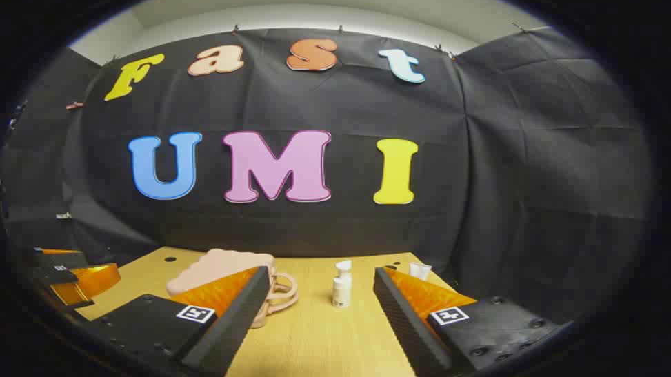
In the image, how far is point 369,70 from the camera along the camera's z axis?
741 mm

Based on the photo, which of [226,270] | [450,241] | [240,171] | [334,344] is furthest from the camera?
[450,241]

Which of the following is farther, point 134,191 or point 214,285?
point 134,191

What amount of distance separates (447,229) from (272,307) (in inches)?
31.97

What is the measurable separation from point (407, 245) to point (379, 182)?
1.118ft

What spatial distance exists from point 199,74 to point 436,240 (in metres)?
1.298

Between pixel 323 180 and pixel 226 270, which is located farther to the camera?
pixel 323 180

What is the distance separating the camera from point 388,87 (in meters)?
0.763

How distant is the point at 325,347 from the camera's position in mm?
351

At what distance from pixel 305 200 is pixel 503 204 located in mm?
827

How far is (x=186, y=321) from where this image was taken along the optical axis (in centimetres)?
5.7

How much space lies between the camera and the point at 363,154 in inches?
30.16

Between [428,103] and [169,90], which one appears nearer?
[169,90]

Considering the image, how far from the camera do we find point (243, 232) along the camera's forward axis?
742 mm

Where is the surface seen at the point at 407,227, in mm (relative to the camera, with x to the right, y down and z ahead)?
(298, 178, 853)

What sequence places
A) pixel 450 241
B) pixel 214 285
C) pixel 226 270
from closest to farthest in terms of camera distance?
pixel 214 285 < pixel 226 270 < pixel 450 241

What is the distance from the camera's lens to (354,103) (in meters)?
0.742

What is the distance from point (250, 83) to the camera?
2.197 ft

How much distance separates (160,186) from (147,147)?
0.590ft

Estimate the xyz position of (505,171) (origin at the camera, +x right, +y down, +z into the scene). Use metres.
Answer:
(0.732, -0.085, 0.732)

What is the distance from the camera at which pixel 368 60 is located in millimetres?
747

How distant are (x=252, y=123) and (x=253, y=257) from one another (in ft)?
1.631

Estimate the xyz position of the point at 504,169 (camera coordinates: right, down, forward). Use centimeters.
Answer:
(73.0, -9.1, 73.3)
